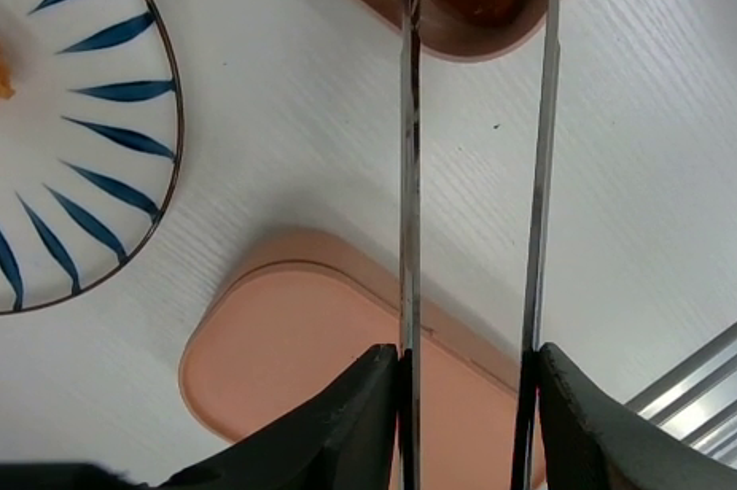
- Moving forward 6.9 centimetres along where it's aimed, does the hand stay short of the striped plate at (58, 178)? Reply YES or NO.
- YES
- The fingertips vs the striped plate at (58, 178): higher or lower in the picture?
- lower
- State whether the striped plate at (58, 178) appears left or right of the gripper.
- left
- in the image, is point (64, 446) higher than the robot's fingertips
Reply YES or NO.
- NO
